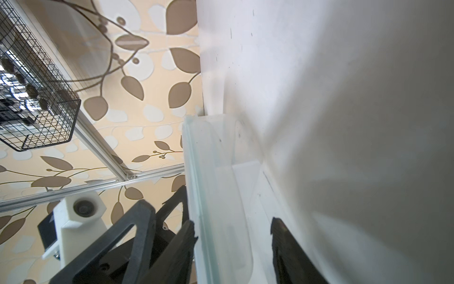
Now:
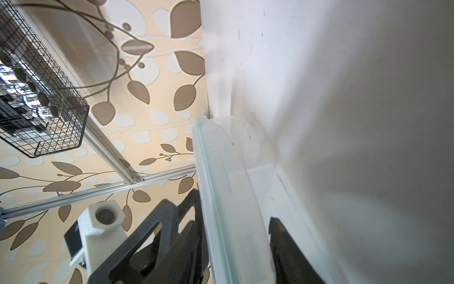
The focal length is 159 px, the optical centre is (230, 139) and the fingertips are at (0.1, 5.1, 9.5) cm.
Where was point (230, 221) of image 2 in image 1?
[211, 216]
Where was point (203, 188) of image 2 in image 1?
[190, 185]
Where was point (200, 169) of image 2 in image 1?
[187, 165]
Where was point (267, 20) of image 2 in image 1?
[256, 20]
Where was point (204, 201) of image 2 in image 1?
[190, 197]
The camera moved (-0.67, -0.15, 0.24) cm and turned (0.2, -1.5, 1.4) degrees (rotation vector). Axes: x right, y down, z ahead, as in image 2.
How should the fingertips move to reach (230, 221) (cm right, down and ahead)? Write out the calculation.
Match in image 1: (211, 216)
Lens distortion: small
Corrected for the turn = (211, 216) rotated by (-0.2, 1.5, -1.4) degrees = (217, 217)
Disparity in x = 217 − 230 = -13 px
Pixels from centre = 217 − 230 = -13 px
Depth = (focal length × move right − pixels from centre × move ahead) ÷ disparity = (159 × (-0.67) − (-13) × 0.24) ÷ (-13) = (-106.53 − (-3.12)) ÷ (-13) = -103.41 ÷ (-13) = 8.0 cm
Right of the camera ≈ 0.0 cm
Down from the camera ≈ 3.8 cm
From the fingertips = (right, down, depth) − fingertips = (0.0, 3.8, 8.0) − (0.1, 5.1, 9.5) = (-0.1, -1.3, -1.5) cm
Would closing now pinch that exact spot? maybe
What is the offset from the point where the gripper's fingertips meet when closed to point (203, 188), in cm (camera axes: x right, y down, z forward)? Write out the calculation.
Match in image 1: (190, 185)
Lens distortion: small
Corrected for the turn = (190, 185) rotated by (-0.2, 1.5, -1.4) degrees = (195, 186)
Disparity in x = 195 − 203 = -8 px, too small to triangulate
Estimated depth ≈ 10.0 cm
Right of the camera ≈ -1.7 cm
Down from the camera ≈ 2.9 cm
From the fingertips = (right, down, depth) − fingertips = (-1.7, 2.9, 10.0) − (0.1, 5.1, 9.5) = (-1.8, -2.2, 0.5) cm
Would closing now pinch that exact spot? maybe
